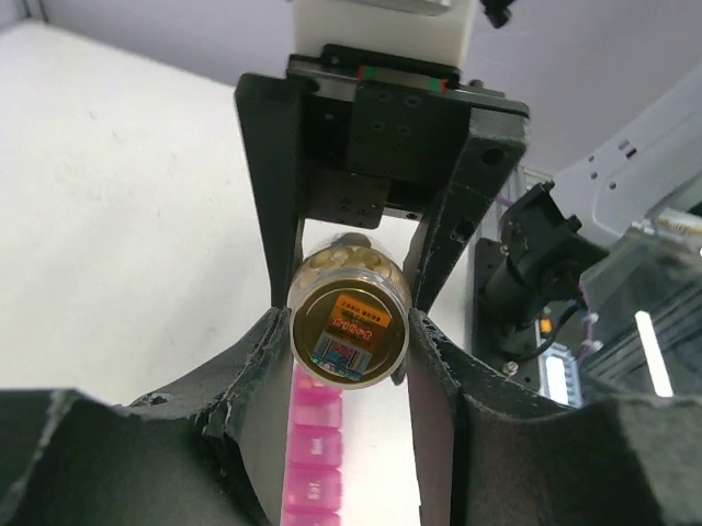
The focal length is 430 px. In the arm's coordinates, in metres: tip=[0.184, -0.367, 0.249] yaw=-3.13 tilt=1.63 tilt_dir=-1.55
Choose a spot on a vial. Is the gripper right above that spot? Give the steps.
Vial: at (349, 301)
Spot straight below the gripper: (351, 319)
Gap right in the image ≈ -0.004 m
Gap up in the image ≈ -0.003 m
Image right, in the arm's axes = (cos(yaw), sin(yaw)) = (cos(-3.13), sin(-3.13)) = (-1.000, -0.012)
Image up, in the arm's axes = (-sin(yaw), cos(yaw)) = (0.012, -1.000)
Move = gap right · image right + gap up · image up = -0.004 · (-1.000, -0.012) + (-0.003) · (0.012, -1.000) = (0.004, 0.003) m
Target = tip + move = (0.184, -0.367) + (0.004, 0.003) = (0.188, -0.364) m
Distance to move = √(0.004² + 0.003²) = 0.005 m
Lined up (within 0.02 m)? 0.005 < 0.02, so yes
